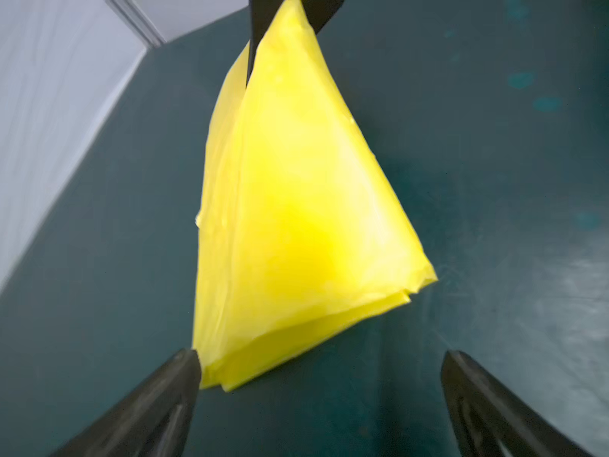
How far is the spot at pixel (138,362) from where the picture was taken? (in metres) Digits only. 0.223
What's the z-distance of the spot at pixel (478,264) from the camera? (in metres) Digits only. 0.150
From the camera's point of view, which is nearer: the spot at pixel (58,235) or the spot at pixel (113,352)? spot at pixel (113,352)
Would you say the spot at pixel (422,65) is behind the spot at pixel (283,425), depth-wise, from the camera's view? yes
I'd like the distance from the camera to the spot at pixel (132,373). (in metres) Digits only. 0.221
